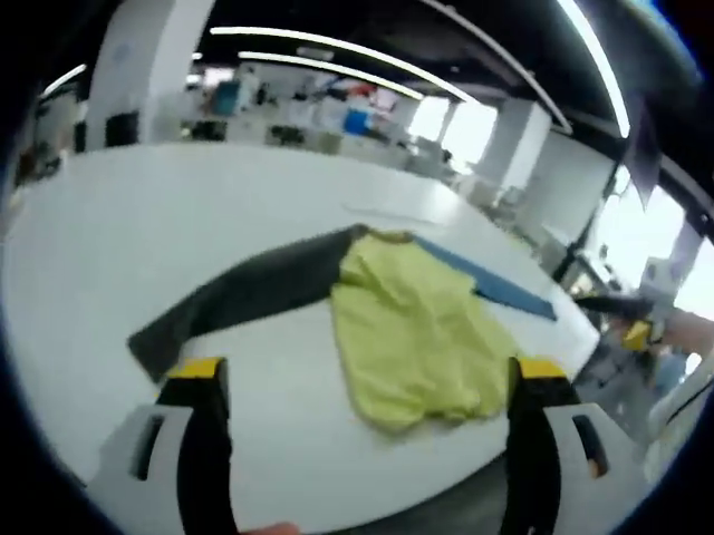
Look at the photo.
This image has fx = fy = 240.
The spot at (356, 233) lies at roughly 0.457 m from the camera.
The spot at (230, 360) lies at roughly 0.197 m from the camera.
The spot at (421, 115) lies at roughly 6.631 m from the camera.
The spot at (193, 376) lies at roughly 0.067 m from the camera.
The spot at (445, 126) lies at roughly 5.862 m from the camera.
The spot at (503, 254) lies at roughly 0.693 m from the camera.
